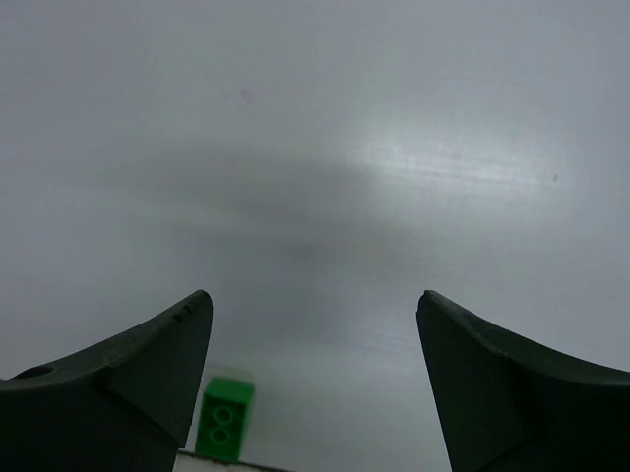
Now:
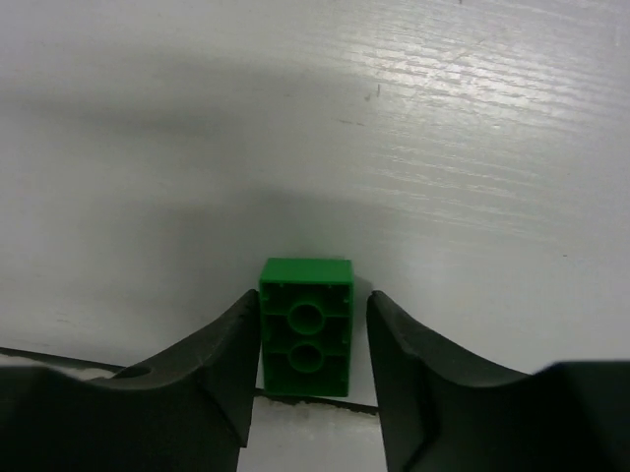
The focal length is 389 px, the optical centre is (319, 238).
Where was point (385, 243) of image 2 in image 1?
[272, 373]
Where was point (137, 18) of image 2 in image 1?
[148, 267]
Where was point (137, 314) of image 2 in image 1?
hidden
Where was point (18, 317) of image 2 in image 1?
hidden
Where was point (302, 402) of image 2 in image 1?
[233, 464]
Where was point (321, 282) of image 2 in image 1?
[230, 398]
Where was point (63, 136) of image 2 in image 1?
[110, 317]
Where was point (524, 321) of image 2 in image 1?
[353, 417]
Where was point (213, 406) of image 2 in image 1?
on the gripper
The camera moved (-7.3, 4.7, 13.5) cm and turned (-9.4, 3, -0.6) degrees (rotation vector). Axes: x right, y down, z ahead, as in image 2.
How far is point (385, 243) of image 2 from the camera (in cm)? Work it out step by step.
In image 1: (272, 373)
Lens distortion: small
With the camera's turn undone = (272, 373) rotated by (9.4, -3, 0.6) degrees = (252, 305)
Shift in x = 252 - 385 = -133 px
Pixels from centre = 252 - 319 = -67 px
Depth = (focal length * move right - pixels from centre * move ahead) / shift = (389 * (-7.3) - (-67) * 13.5) / (-133) = (-2839.7 - (-904.5)) / (-133) = -1935.2 / (-133) = 14.6 cm
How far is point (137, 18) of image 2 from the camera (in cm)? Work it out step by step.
In image 1: (148, 267)
Lens distortion: small
With the camera's turn undone = (148, 267) rotated by (9.4, -3, 0.6) degrees = (123, 201)
Shift in y = 201 - 18 = 183 px
Pixels from centre = 201 - 238 = -37 px
Depth = (focal length * move down - pixels from centre * move ahead) / shift = (389 * 4.7 - (-37) * 13.5) / 183 = (1828.3 - (-499.5)) / 183 = 2327.8 / 183 = 12.7 cm
